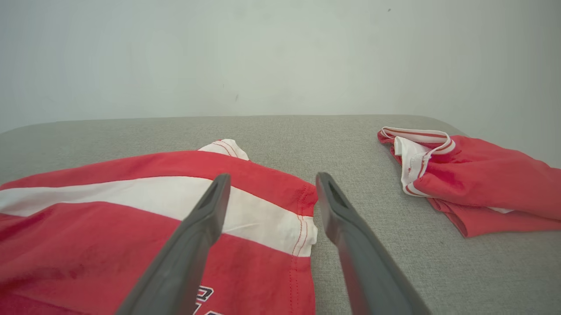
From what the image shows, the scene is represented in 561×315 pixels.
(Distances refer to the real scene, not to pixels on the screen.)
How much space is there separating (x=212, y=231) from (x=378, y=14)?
2.096 ft

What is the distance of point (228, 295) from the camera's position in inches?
5.84

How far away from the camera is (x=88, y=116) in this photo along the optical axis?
0.66 m

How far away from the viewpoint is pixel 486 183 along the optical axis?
0.21m

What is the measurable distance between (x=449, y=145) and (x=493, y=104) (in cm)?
61.0

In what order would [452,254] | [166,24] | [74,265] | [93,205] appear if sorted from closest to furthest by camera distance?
[74,265]
[93,205]
[452,254]
[166,24]

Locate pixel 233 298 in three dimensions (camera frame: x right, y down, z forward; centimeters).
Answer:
(-3.3, 8.7, 14.8)

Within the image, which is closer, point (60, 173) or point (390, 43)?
point (60, 173)

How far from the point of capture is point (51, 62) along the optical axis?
0.57 meters

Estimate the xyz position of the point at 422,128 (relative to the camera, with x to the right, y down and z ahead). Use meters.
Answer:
(0.277, -0.090, 0.415)

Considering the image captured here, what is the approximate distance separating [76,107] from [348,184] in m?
0.84

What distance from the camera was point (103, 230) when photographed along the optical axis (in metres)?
0.15

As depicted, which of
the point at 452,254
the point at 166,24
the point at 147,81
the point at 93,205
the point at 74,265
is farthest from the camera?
the point at 147,81

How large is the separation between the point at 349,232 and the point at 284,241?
0.11m

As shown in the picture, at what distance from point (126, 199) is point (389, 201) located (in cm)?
25.2

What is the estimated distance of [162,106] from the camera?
63.5 centimetres

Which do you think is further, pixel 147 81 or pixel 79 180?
pixel 147 81

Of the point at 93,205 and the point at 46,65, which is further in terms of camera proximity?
the point at 46,65

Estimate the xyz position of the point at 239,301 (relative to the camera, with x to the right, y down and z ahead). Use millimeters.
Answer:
(-29, 89, 147)

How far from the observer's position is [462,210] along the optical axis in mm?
209

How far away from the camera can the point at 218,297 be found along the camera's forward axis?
0.484 feet

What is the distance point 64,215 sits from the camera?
16.2 cm

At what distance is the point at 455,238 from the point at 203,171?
0.24 metres
